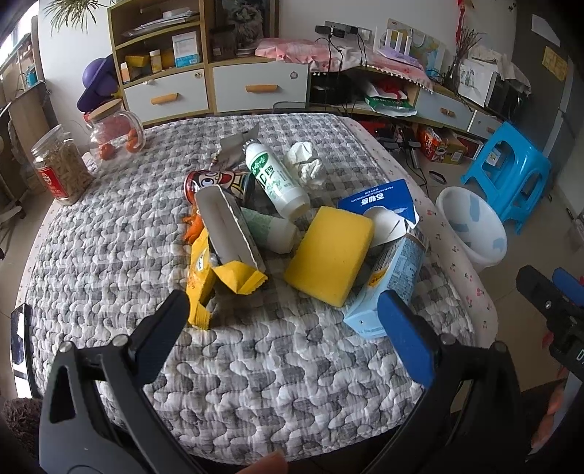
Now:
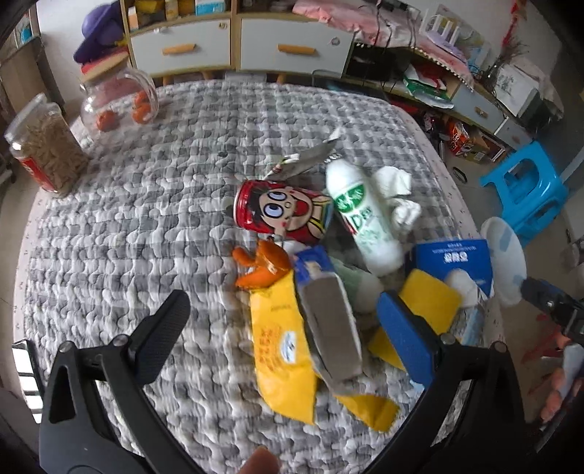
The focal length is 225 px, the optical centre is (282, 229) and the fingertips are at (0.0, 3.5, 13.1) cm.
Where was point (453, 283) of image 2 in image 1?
[376, 220]
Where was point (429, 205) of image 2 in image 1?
[363, 179]
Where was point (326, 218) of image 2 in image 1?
[243, 182]
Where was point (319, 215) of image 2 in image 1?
[239, 181]
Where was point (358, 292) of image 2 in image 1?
[270, 232]
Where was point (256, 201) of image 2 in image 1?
[197, 179]
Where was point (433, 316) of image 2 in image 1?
[340, 239]
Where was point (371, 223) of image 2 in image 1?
[272, 176]
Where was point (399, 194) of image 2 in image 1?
[305, 160]
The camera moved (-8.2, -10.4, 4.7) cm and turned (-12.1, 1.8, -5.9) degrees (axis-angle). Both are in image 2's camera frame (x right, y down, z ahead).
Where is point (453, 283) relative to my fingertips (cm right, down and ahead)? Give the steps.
In image 1: (376, 220)
Lens distortion: too large to triangulate
Depth by eye ≈ 17.2 cm
Right of the camera ≈ 17.1 cm
Down from the camera ≈ 5.4 cm
From the fingertips = (right, down, depth) − fingertips = (17.1, 5.4, 17.2) − (0.0, 3.5, 13.1) = (17.1, 1.9, 4.1) cm
Between the fingers? no
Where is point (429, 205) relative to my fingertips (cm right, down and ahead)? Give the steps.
In image 1: (363, 179)
Lens distortion: noticeable, but triangulation still works here
Without the rotation = (363, 179) rotated by (12.1, -1.8, 5.9) degrees = (368, 136)
Parallax in y = 136 − 205 = -69 px
Pixels from centre = 136 − 229 = -93 px
Depth = (focal length × move down − pixels from centre × move ahead) ÷ parallax = (225 × (-10.4) − (-93) × 4.7) ÷ (-69) = (-2340 − (-437.1)) ÷ (-69) = -1902.9 ÷ (-69) = 27.6 cm
Right of the camera ≈ 21.5 cm
Down from the camera ≈ -3.5 cm
From the fingertips = (right, down, depth) − fingertips = (21.5, -3.5, 27.6) − (0.0, 3.5, 13.1) = (21.5, -7.0, 14.5) cm
Between the fingers? no
